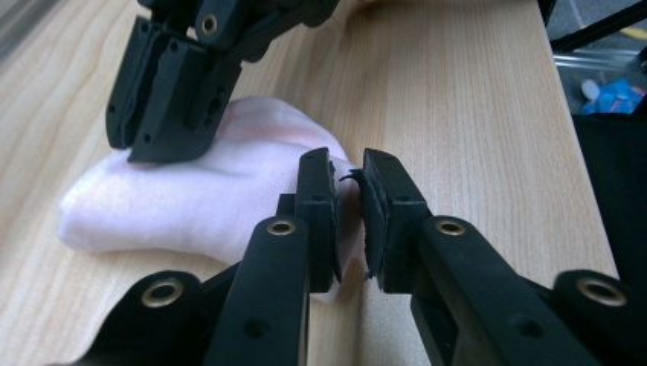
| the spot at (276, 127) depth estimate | 4 inches |
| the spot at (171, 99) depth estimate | 4 inches |
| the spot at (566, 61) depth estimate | 40 inches |
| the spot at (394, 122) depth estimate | 6 inches |
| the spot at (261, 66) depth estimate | 6 inches |
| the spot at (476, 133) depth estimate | 6 inches |
